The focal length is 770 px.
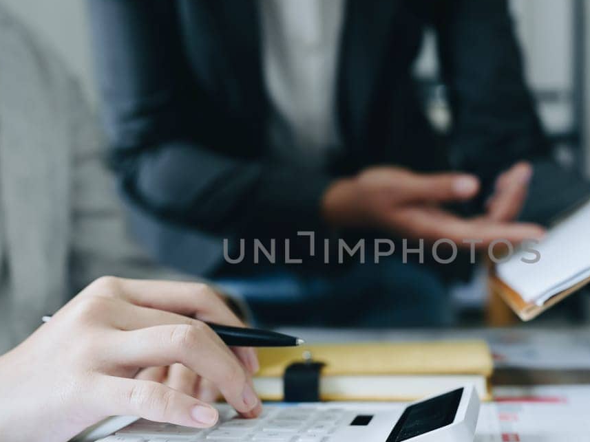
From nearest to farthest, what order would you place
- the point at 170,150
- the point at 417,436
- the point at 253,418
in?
the point at 417,436 < the point at 253,418 < the point at 170,150

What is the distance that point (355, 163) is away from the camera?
997 millimetres

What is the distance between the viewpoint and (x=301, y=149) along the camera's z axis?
1007 millimetres

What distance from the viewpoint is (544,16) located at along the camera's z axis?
1.69 metres

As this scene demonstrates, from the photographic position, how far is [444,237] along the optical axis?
0.79 meters

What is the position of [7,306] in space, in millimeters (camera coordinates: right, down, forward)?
(-255, 77, 721)

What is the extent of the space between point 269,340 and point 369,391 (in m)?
0.10

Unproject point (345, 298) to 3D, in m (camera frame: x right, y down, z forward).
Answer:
(0.07, 0.10, 1.01)

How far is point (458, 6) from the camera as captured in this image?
98 centimetres

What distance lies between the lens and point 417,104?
1.06 metres

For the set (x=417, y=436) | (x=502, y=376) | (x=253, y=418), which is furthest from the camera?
(x=502, y=376)

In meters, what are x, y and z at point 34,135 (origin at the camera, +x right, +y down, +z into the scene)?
(-0.25, -0.08, 0.77)

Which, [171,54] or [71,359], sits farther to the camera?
[171,54]

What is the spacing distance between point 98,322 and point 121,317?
0.05 ft

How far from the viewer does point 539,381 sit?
0.58m

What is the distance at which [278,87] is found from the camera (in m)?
1.00

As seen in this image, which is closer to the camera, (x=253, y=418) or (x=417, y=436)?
(x=417, y=436)

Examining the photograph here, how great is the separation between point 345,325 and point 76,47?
3.17ft

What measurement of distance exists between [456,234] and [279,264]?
1.01ft

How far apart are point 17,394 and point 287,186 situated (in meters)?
0.53

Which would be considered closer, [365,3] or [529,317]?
[529,317]

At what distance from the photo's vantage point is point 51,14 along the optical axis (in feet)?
5.43

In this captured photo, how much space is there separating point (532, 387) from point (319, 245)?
43 cm
